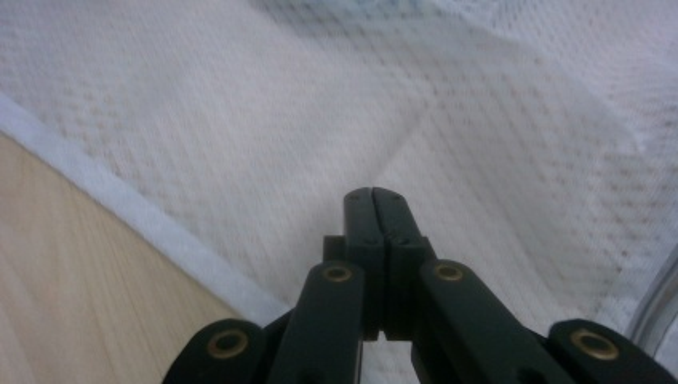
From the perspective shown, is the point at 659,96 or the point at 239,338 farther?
the point at 659,96

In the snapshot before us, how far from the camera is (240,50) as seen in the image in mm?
153

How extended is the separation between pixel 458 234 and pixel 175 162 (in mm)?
115

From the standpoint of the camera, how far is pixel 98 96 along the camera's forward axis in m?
0.143

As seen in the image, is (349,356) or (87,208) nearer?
(349,356)

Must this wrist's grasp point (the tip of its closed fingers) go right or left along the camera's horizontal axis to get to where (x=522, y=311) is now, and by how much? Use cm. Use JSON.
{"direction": "right", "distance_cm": 5.5}

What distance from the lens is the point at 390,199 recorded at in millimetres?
97

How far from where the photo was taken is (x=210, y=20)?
0.157 m

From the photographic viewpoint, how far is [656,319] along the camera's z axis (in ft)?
0.362

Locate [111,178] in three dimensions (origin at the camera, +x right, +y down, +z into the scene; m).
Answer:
(-0.088, -0.006, 0.134)

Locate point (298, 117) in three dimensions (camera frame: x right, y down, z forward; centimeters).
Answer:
(-1.7, -3.2, 14.6)

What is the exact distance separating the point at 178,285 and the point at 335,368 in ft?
0.314

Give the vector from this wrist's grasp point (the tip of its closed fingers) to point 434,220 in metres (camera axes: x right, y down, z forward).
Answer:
(0.029, 0.002, 0.025)

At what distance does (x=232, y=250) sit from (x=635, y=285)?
14.2cm

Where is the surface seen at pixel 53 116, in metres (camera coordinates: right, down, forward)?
(-0.116, -0.031, 0.140)

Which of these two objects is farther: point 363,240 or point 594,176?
point 594,176

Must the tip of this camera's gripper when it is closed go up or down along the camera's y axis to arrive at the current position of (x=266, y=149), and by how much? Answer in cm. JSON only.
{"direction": "up", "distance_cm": 2.6}

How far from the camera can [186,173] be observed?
0.446 ft

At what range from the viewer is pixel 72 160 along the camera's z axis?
0.135 meters

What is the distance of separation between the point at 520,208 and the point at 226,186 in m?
0.117

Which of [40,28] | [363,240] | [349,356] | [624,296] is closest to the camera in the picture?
[349,356]

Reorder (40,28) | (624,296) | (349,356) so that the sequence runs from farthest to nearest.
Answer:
(40,28) → (624,296) → (349,356)

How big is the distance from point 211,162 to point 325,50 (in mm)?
71

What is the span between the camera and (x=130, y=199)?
0.132 metres

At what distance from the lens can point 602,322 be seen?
0.112 metres

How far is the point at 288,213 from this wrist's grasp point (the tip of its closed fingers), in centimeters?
3.6

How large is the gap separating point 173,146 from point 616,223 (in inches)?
7.08
